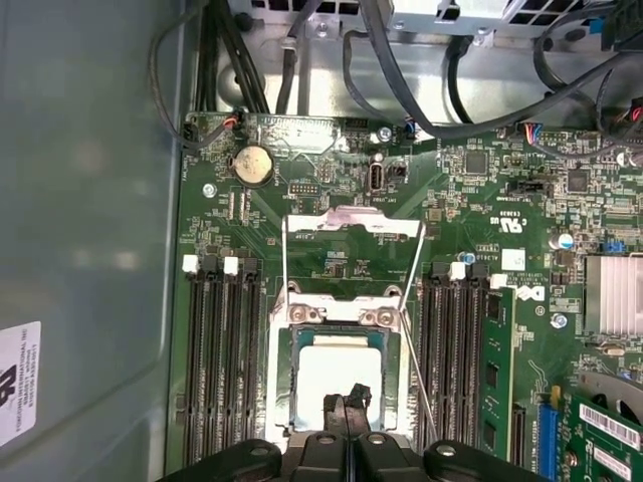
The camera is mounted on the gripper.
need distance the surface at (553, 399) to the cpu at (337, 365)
118 millimeters

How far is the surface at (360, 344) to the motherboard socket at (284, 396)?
Straight line: 49 millimeters.

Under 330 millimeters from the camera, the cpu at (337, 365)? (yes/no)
Yes.

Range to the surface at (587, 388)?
About 190 millimeters.

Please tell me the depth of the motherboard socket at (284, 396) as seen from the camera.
Roughly 213 millimeters from the viewpoint.

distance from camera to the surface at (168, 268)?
Roughly 209 millimeters.

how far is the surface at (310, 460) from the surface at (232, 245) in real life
Looks like 138 millimeters.

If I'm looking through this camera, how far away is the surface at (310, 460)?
The depth is 99 millimeters.

